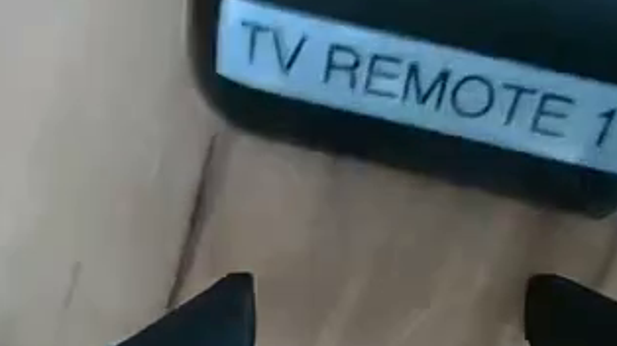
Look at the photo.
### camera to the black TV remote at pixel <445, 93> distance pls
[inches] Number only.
3.2

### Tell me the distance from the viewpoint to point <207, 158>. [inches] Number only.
4.2

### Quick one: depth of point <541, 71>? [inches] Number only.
3.0

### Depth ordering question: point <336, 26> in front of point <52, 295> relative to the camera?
Yes

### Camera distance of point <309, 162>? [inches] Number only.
4.1

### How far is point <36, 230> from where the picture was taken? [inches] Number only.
4.4

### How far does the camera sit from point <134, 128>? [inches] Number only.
4.3

